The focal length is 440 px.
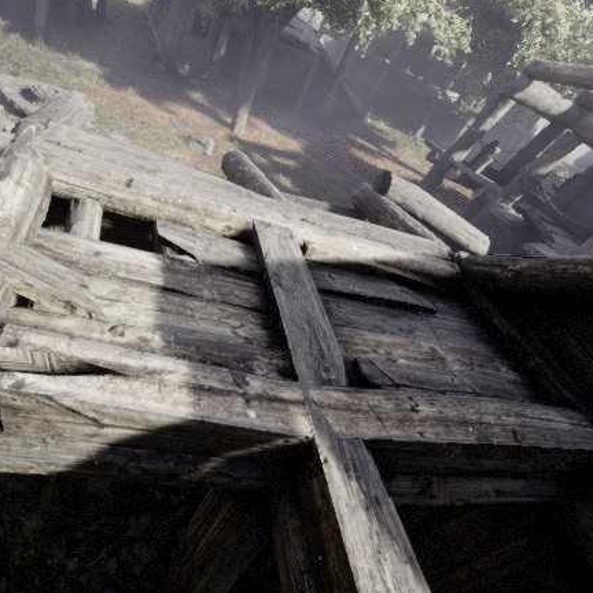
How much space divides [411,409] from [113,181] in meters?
2.82

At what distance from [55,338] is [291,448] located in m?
1.37

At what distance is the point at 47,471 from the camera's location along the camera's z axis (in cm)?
215

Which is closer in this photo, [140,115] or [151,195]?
[151,195]

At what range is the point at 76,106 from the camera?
491 cm

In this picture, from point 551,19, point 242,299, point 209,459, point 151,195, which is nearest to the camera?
point 209,459

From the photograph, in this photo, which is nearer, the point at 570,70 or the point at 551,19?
the point at 570,70

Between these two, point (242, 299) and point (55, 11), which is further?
point (55, 11)

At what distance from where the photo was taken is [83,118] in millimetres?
5021

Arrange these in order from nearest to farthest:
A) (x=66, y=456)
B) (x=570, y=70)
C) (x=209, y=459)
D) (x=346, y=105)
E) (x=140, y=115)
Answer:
(x=66, y=456) → (x=209, y=459) → (x=570, y=70) → (x=140, y=115) → (x=346, y=105)

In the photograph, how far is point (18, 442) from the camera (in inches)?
78.8

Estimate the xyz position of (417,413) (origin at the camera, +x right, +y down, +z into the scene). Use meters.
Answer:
(0.77, 0.76, 2.84)

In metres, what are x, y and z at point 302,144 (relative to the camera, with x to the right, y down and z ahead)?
(0.17, -6.18, 18.63)

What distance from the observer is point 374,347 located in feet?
11.4

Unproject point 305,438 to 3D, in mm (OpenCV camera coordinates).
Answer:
(42, 770, 2334)

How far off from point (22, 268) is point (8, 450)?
100 centimetres

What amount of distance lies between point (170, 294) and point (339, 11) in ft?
43.6

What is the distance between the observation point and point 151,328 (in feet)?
8.54

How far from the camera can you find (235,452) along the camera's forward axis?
2.39m

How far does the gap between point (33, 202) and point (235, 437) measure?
2.11 meters

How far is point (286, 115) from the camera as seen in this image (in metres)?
21.0

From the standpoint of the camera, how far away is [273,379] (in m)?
2.55

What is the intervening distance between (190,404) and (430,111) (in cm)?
2889
